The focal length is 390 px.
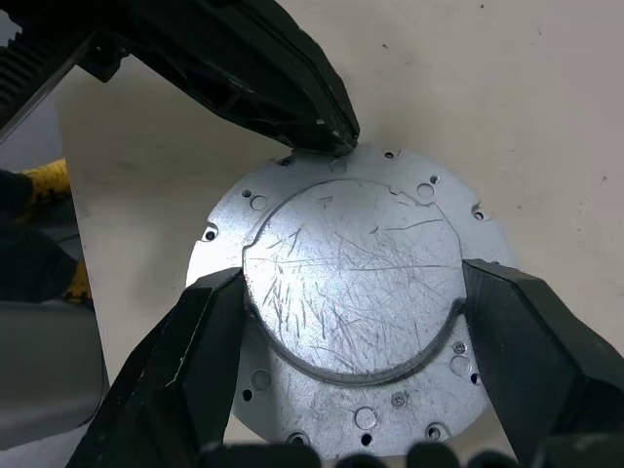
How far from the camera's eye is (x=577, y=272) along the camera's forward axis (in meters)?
0.150

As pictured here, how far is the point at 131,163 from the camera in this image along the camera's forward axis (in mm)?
164

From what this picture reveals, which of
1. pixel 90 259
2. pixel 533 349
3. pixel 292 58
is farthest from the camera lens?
pixel 90 259

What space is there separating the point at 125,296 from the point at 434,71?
6.63 inches

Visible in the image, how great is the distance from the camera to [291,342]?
93 mm

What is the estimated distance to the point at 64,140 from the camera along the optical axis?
17.0 cm

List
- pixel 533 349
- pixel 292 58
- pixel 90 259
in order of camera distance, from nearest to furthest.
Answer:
1. pixel 533 349
2. pixel 292 58
3. pixel 90 259

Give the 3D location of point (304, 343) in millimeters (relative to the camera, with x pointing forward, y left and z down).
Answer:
(93, 0, 26)

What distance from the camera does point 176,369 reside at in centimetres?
6.2

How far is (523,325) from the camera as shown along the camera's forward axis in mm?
73

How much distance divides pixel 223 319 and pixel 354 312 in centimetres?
3.2

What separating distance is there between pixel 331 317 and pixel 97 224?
11.3 cm

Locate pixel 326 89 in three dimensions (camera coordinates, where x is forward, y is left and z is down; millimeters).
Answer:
(103, -6, -39)

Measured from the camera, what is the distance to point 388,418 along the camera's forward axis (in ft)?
0.290

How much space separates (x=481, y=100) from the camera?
0.175 meters

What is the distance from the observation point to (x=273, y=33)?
9.2 cm

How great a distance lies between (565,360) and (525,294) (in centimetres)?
1.5

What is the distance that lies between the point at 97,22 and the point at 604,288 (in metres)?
0.191

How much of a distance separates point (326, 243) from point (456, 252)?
0.035 metres

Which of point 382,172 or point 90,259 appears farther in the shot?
point 90,259

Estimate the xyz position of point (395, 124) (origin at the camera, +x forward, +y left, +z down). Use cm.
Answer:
(17.0, -4.0, -4.9)

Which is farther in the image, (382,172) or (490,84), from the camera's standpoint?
(490,84)

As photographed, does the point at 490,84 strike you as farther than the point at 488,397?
Yes
